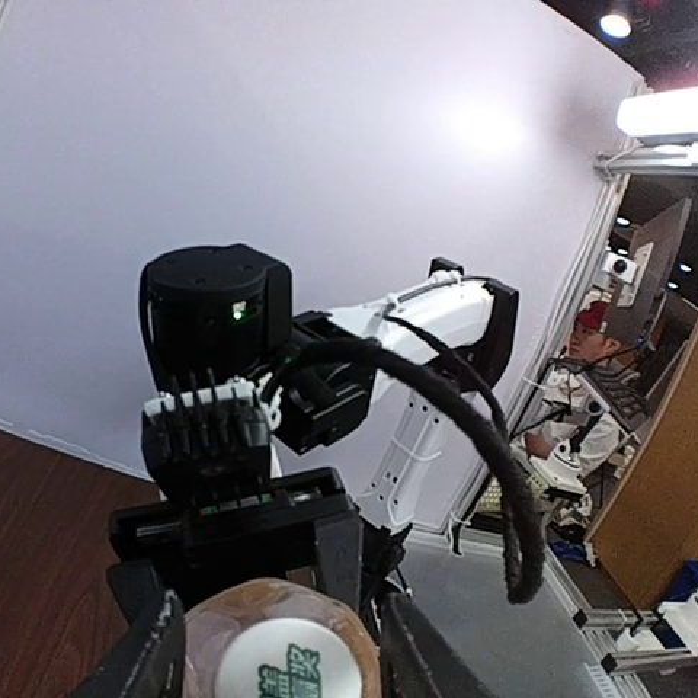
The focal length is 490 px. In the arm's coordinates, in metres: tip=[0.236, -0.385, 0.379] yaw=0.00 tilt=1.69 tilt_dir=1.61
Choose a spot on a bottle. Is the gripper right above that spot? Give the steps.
Bottle: at (269, 639)
Spot straight below the gripper: below the image
Error right in the image ~ -0.002 m
Error up in the image ~ -0.006 m, after correcting for the viewing angle (in raw pixels, the point is above the landing spot)
Image right, in the arm's axes = (cos(yaw), sin(yaw)) = (cos(0.00), sin(0.00)) = (1.000, 0.000)
Image up, in the arm's axes = (-sin(yaw), cos(yaw)) = (0.000, 1.000)
Move = error right * image right + error up * image up = -0.002 * (1.000, 0.000) + (-0.006) * (0.000, 1.000) = (-0.002, -0.006) m
Goal = tip + move = (0.236, -0.385) + (-0.002, -0.006) = (0.234, -0.391) m
Length of the move = sqrt((-0.002)**2 + (-0.006)**2) = 0.006 m
Lined up (within 0.02 m)? 0.006 < 0.02, so yes
